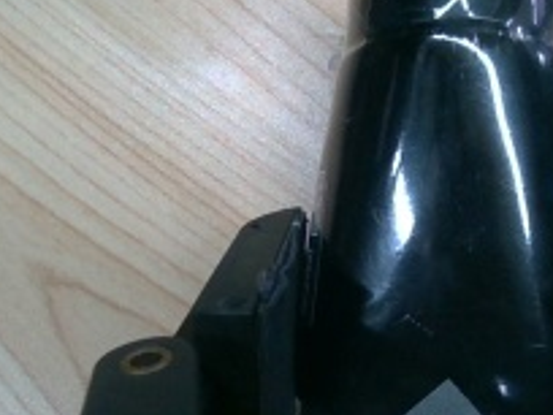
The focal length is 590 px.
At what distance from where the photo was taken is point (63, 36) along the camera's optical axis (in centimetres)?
13.8

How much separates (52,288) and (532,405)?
92mm

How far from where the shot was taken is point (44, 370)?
11.8 cm

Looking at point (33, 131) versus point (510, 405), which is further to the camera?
point (33, 131)

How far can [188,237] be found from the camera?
120 millimetres

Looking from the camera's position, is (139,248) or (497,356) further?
(139,248)

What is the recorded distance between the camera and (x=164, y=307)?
4.62 inches

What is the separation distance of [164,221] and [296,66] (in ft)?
0.137

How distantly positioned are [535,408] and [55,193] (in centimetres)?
10.0

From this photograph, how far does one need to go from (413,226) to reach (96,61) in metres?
0.088

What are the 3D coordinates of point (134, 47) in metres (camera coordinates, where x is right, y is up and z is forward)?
(-0.029, 0.034, 0.134)

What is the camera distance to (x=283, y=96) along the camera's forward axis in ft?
0.409

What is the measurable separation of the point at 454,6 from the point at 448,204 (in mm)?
28

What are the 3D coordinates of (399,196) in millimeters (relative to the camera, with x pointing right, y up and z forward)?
(16, 1, 76)

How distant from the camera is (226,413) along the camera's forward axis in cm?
7.1

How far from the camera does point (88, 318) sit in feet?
0.392

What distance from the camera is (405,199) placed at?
0.075m

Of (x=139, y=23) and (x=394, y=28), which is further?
(x=139, y=23)

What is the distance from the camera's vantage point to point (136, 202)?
4.89 inches

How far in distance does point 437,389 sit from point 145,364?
34mm

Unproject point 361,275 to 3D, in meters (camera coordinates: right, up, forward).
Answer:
(0.011, -0.009, 0.075)
